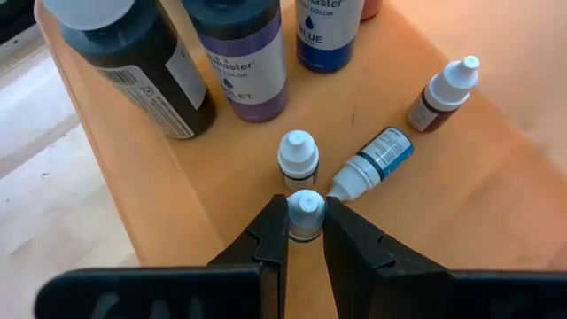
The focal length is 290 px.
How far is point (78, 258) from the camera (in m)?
0.147
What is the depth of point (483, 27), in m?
0.178
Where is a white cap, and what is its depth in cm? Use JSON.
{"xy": [306, 202], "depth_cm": 9.5}
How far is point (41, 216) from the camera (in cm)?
15.5
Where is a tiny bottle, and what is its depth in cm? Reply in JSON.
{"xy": [298, 151], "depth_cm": 11.1}
